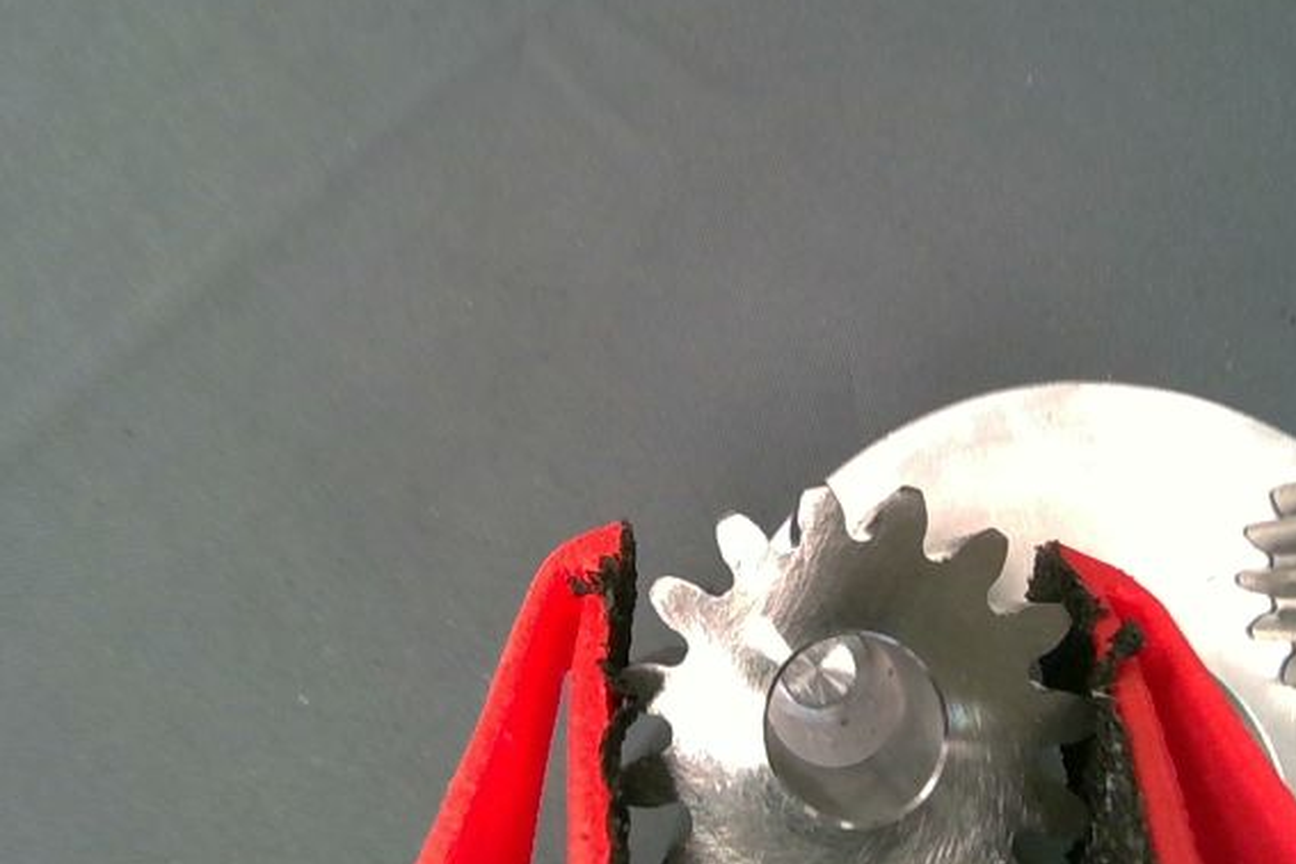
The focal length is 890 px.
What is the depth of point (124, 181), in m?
0.18
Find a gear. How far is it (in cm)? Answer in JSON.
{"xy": [865, 732], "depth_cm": 7.5}
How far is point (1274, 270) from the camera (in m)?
0.17
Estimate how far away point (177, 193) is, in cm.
17.8
